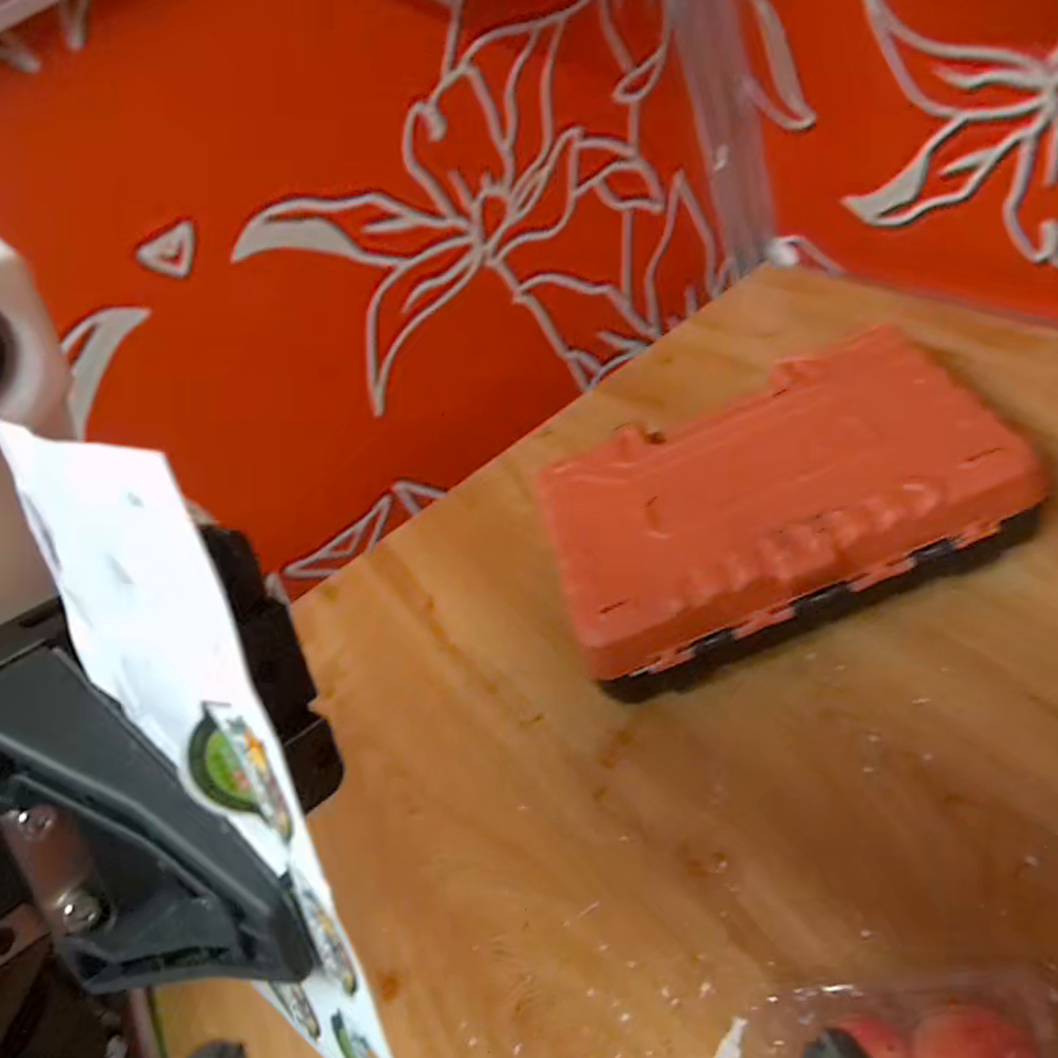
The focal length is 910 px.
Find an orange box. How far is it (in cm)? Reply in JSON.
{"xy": [723, 530], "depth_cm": 53.3}
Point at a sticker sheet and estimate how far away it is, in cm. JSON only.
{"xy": [152, 632], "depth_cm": 14.7}
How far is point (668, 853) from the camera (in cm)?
46.1
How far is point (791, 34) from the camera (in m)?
0.748
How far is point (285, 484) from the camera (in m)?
0.777
